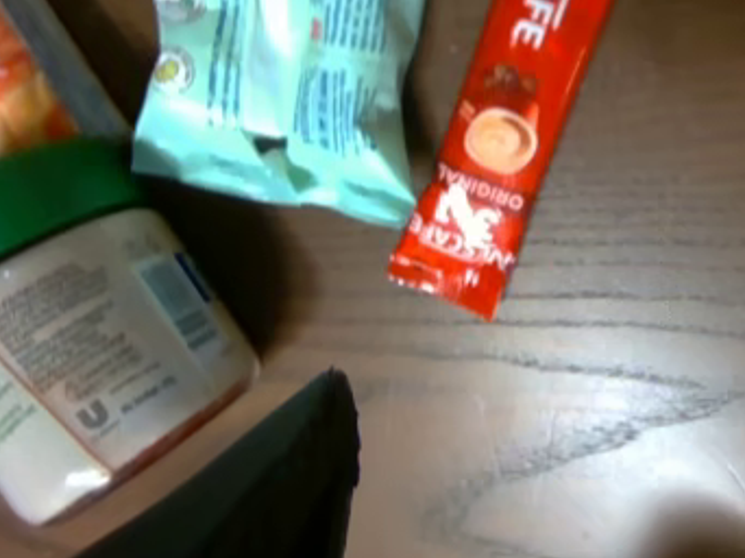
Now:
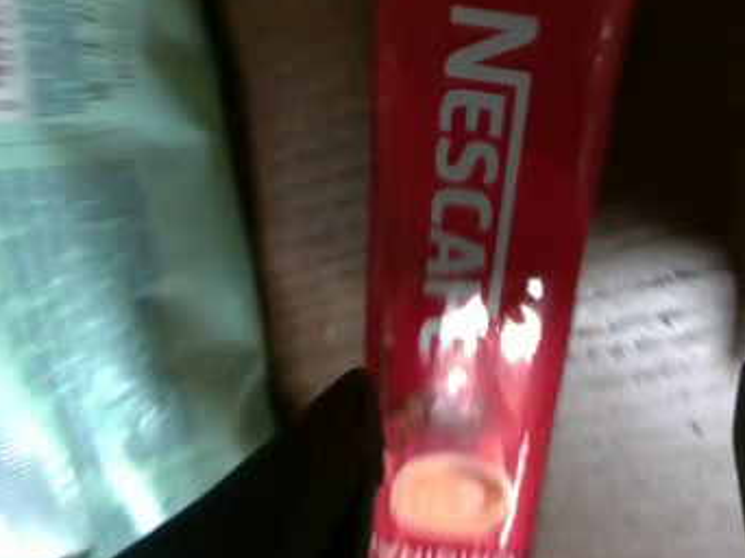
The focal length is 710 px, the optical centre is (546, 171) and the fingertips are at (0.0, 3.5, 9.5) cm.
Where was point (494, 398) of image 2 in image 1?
[541, 81]
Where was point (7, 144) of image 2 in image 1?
out of view
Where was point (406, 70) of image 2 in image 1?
out of view
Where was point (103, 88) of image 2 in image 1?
out of view
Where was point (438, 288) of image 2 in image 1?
[531, 2]
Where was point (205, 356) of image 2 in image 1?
[400, 13]
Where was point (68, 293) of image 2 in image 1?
out of view
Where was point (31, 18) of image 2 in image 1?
out of view
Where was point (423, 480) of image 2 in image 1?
[488, 125]
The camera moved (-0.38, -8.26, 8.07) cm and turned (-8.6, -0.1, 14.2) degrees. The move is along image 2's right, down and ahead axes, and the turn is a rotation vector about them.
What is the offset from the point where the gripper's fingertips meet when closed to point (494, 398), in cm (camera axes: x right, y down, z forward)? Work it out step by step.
Same point in image 1: (541, 81)
Lens distortion: small
With the camera's turn undone = (541, 81) rotated by (8.6, 0.1, -14.2) degrees = (506, -25)
Disparity in y = -25 − 398 = -423 px
Pixels from centre = -25 − 171 = -196 px
Depth = (focal length × move down − pixels from centre × move ahead) ÷ disparity = (710 × (-8.26) − (-196) × 8.07) ÷ (-423) = (-5864.6 − (-1581.72)) ÷ (-423) = -4282.88 ÷ (-423) = 10.1 cm
Right of the camera = (x − centre x) × depth ÷ focal length = (494 − 546) × 10.1 ÷ 710 = -0.7 cm
Down from the camera = (y − centre y) × depth ÷ focal length = (398 − 171) × 10.1 ÷ 710 = 3.2 cm
Offset = (right, down, depth) − fingertips = (-0.7, 3.2, 10.1) − (0.0, 3.5, 9.5) = (-0.7, -0.3, 0.6) cm
Would closing now pinch that exact spot? maybe
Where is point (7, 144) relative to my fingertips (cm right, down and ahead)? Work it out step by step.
Same point in image 1: out of view, so can't triangulate
Estimated depth ≈ 7.9 cm
Right of the camera = (x − centre x) × depth ÷ focal length = (7 − 546) × 7.9 ÷ 710 = -6.0 cm
Down from the camera = (y − centre y) × depth ÷ focal length = (144 − 171) × 7.9 ÷ 710 = -0.3 cm
Offset = (right, down, depth) − fingertips = (-6.0, -0.3, 7.9) − (0.0, 3.5, 9.5) = (-6.0, -3.8, -1.6) cm
Would closing now pinch that exact spot? no
